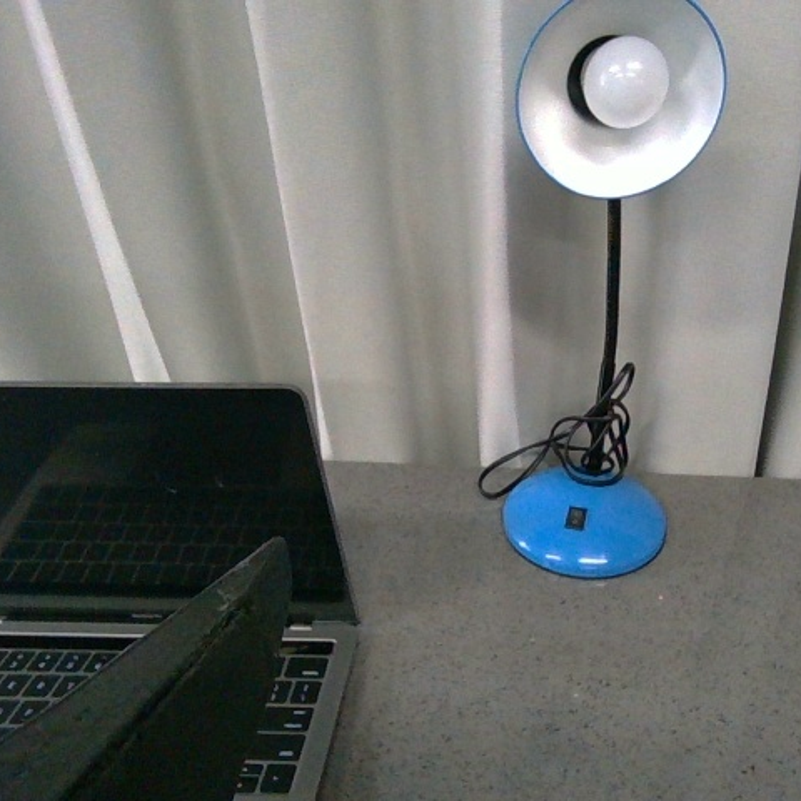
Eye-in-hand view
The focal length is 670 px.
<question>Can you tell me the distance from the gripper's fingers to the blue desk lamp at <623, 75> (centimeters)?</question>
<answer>34.1 centimeters</answer>
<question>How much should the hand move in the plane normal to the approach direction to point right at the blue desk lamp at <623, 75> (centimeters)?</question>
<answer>right by 6.1 centimeters, up by 4.6 centimeters</answer>
